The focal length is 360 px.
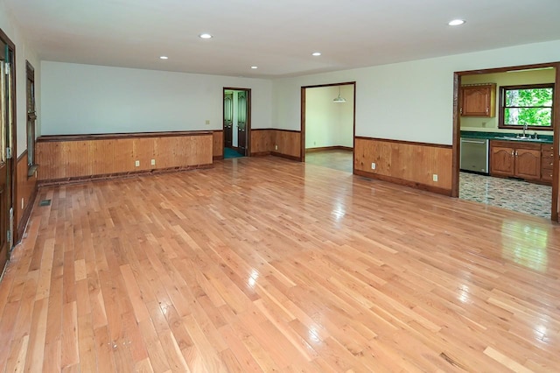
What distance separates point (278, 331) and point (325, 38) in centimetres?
377

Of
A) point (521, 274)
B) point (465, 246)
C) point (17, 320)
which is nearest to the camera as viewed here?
point (17, 320)

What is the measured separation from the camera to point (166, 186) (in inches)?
257

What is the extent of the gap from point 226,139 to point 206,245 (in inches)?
374

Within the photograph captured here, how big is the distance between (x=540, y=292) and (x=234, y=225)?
119 inches

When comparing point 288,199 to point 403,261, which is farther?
point 288,199

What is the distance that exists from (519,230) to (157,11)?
4643mm

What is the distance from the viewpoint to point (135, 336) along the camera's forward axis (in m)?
2.16

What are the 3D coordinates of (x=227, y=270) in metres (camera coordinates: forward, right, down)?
(3.12, -0.45, 0.73)

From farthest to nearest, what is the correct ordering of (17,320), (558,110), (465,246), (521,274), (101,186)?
(101,186) → (558,110) → (465,246) → (521,274) → (17,320)

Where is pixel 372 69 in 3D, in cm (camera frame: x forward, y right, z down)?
(731, 188, -238)

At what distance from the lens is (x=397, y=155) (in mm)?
6938

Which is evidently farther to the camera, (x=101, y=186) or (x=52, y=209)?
(x=101, y=186)

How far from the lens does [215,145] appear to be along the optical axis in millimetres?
9984

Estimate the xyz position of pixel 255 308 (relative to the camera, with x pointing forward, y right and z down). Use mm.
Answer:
(2496, -167, 848)

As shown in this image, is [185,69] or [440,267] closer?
[440,267]

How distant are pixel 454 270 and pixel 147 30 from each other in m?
4.27

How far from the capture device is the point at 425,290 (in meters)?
2.77

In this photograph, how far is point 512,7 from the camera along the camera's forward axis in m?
3.30

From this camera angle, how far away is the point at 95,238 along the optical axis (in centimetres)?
387

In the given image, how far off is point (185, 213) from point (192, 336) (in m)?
2.86

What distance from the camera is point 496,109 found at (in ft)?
25.7

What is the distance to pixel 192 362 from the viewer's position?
1932mm
